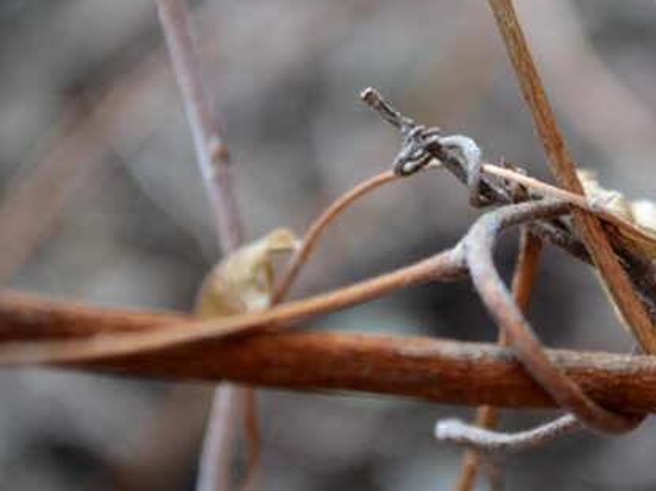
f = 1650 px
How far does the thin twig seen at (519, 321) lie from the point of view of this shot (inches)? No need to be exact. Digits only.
8
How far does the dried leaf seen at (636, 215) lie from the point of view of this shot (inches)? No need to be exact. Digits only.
9
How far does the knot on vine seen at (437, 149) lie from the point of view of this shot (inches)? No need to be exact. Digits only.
9
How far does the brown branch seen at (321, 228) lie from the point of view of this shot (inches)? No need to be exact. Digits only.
9
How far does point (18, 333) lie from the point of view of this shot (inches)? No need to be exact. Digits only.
8
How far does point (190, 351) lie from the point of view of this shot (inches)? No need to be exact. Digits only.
8
